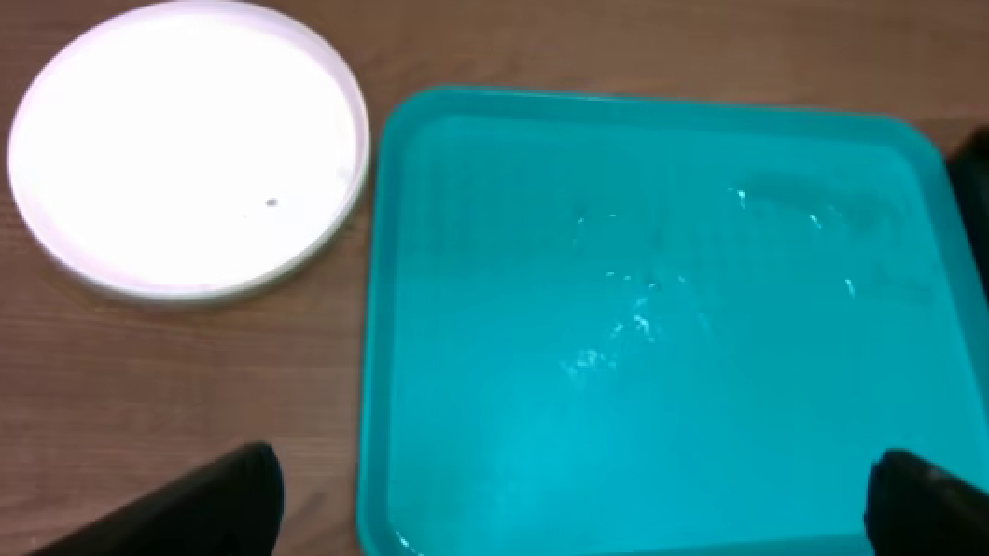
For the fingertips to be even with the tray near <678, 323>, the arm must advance 0.258m.
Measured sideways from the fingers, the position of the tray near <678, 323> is 0.065m right.
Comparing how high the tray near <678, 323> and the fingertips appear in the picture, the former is higher.
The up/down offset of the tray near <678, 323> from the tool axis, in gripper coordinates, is 0.132m down.
